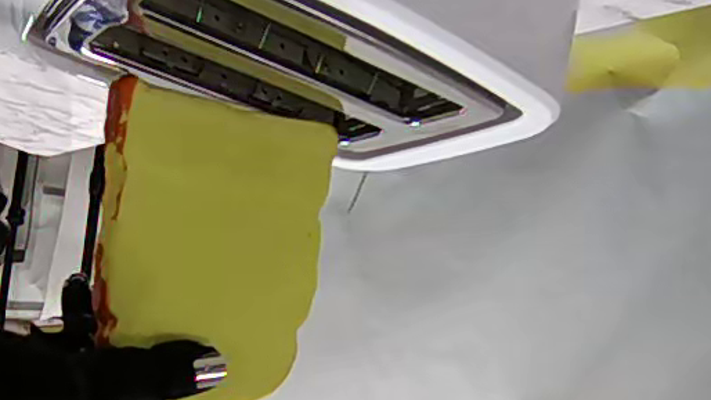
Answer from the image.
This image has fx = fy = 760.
Q1. From where this photo was taken, how far away is the point at (150,168)?
1: 120 mm
2: 75 mm
3: 303 mm
4: 190 mm
A1. 3: 303 mm

Q2. Tell me how far into the scene the point at (174,227) sits, measured from the camera.
1: 307 mm
2: 672 mm
3: 140 mm
A2. 1: 307 mm

Q3. Which of these is closer to the viewer: the point at (303,25) or the point at (313,139)?
1: the point at (313,139)
2: the point at (303,25)
A3. 2: the point at (303,25)

